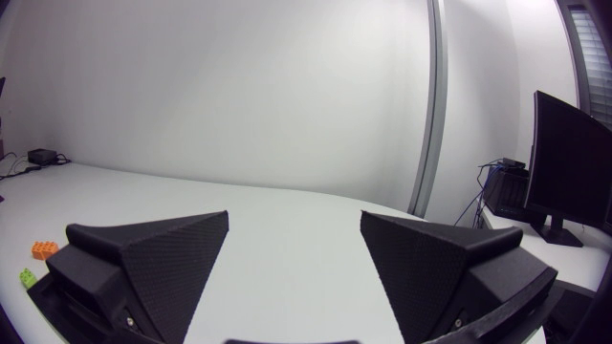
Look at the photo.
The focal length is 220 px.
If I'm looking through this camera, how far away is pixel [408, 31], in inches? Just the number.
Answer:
29.5
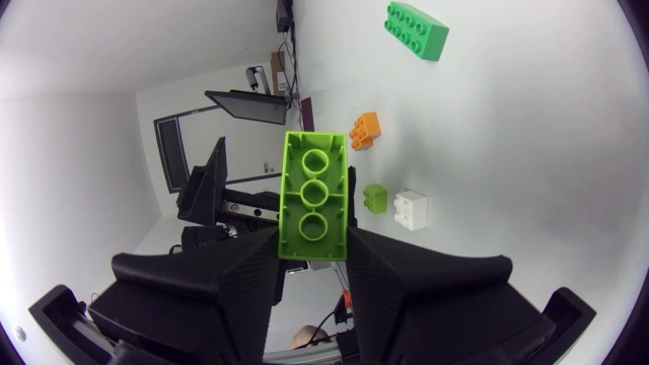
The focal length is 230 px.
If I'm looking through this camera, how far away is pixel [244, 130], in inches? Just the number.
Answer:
103.0
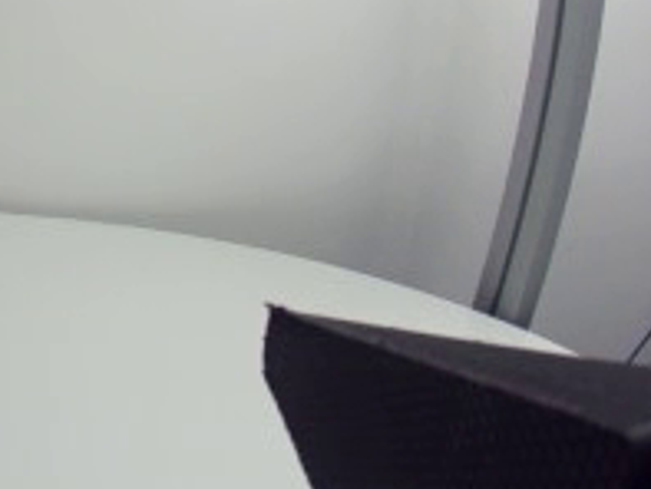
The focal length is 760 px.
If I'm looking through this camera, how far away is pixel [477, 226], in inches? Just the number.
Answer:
40.7
